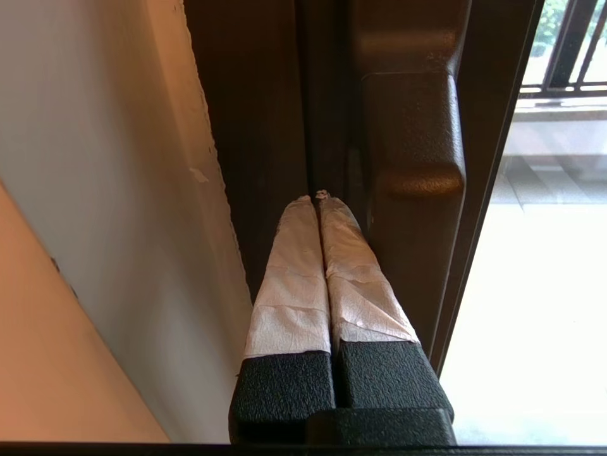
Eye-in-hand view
1. What depth does the camera see the point at (592, 220) at (metres)? No need to be exact.
About 1.6 m from the camera.
2. What depth does the camera see the point at (561, 258) at (metres)? No need to be exact.
About 1.5 m from the camera.
3. What depth does the camera see the point at (551, 294) at (metres)? No need to be exact.
About 1.4 m from the camera.
4. What depth does the camera see the point at (567, 259) at (metres)? No need to be exact.
About 1.5 m from the camera.
5. What depth does the camera see the point at (579, 221) at (metres)? No need to be exact.
About 1.6 m from the camera.
6. What depth does the camera see the point at (496, 247) at (metres)? No need to be exact.
About 1.5 m from the camera.
7. Estimate the distance between the camera and the point at (589, 278). Answer in metres. No need to be exact.
That's 1.4 m.
